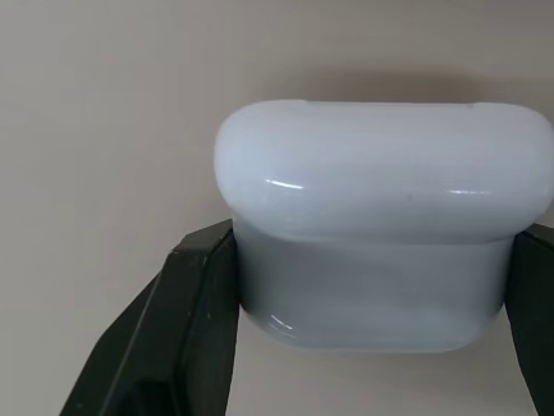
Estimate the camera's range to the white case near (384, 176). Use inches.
2.9 inches
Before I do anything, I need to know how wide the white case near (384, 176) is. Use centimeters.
4.7 centimeters
